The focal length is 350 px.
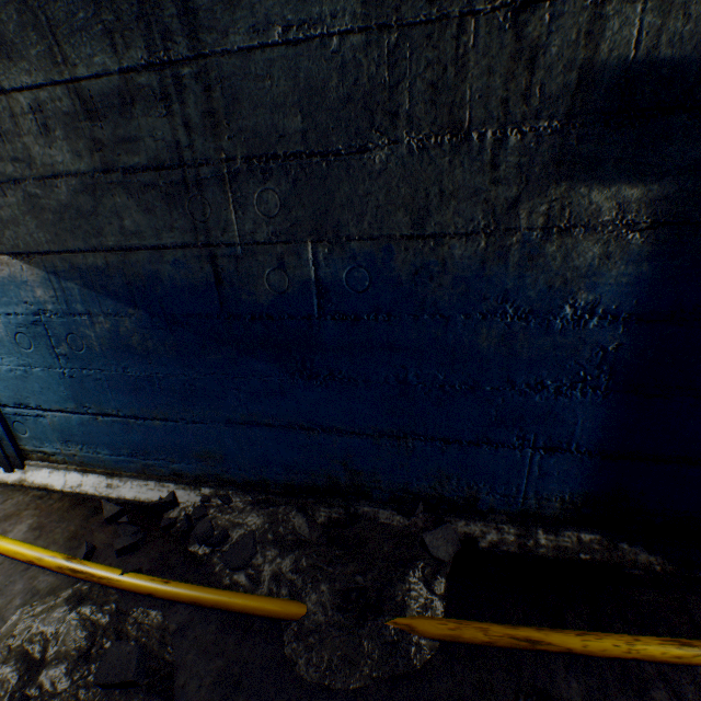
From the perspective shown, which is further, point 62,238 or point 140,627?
point 62,238

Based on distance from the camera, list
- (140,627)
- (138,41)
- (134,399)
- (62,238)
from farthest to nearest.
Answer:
(134,399)
(62,238)
(140,627)
(138,41)

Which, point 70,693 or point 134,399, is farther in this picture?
point 134,399

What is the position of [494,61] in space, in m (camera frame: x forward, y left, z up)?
(1.14, -0.47, 0.94)

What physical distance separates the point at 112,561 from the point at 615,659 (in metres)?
2.42

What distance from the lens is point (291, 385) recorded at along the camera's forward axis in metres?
1.80

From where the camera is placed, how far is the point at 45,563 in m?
1.89

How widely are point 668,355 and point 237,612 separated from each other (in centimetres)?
216

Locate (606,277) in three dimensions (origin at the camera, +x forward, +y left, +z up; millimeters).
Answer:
(1321, -964, 275)

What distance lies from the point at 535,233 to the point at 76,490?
3.12 m

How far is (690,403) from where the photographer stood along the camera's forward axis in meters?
1.43

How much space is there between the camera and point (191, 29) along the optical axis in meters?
1.26

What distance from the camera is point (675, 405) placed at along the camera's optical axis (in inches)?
57.1

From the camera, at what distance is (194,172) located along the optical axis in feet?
4.88

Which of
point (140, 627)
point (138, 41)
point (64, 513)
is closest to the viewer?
point (138, 41)

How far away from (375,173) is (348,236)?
0.83 ft

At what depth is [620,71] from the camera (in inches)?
43.0

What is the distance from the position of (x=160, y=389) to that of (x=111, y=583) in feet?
3.24

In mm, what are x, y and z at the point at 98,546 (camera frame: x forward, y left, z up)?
(2023, 1458, -1129)

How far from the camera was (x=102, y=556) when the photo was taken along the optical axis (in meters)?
1.96

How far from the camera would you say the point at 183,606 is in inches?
66.2

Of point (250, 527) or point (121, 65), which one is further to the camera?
point (250, 527)

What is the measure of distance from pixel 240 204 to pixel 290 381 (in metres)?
0.86
